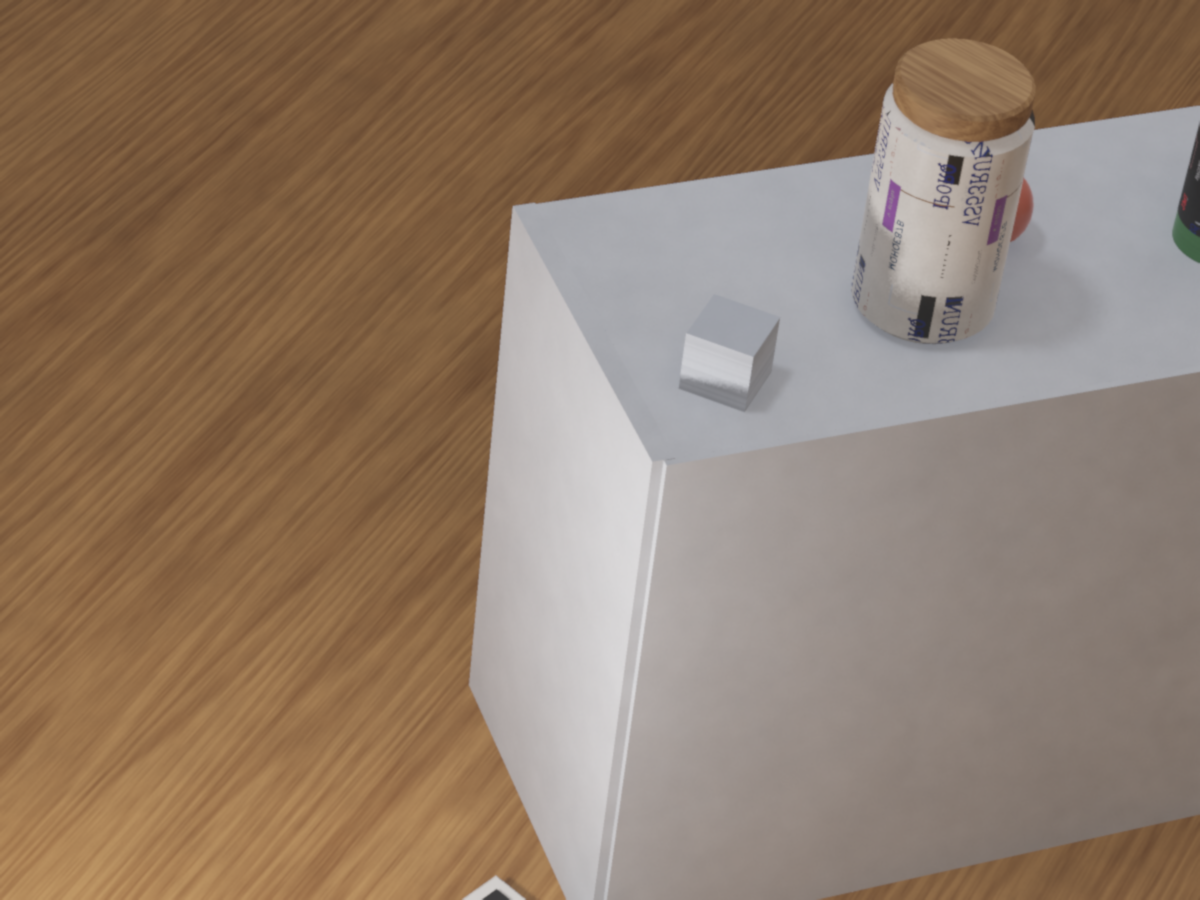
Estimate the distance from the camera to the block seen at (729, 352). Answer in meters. 1.58 m.
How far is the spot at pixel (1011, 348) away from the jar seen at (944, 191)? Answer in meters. 0.11 m.
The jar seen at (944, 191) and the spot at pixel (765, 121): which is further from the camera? The spot at pixel (765, 121).
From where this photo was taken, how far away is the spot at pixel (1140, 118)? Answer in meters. 1.81 m.
